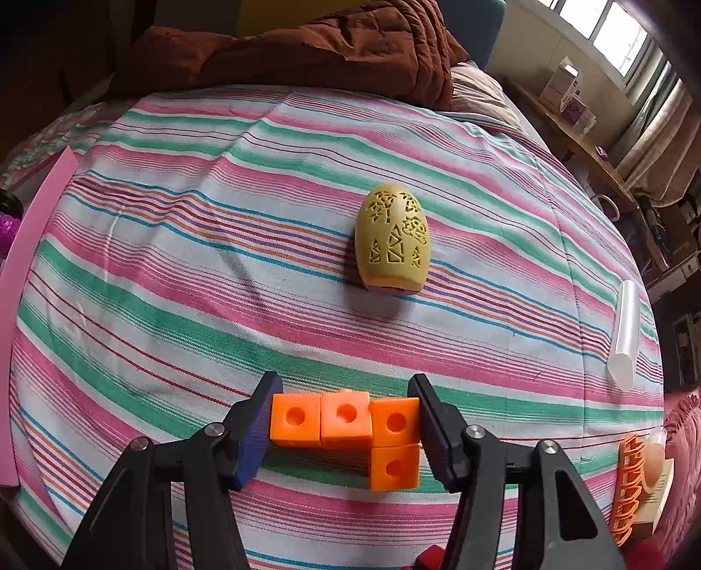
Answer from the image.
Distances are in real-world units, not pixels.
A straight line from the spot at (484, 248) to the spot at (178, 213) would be 213 mm long.
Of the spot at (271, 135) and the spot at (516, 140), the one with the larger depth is the spot at (516, 140).
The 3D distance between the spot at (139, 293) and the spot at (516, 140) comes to 481 mm.
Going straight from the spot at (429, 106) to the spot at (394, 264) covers 301 mm.
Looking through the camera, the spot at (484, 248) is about 177 mm away.
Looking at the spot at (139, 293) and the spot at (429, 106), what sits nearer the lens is the spot at (139, 293).
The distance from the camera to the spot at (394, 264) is 131 mm.
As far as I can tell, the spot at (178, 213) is 142 mm from the camera.
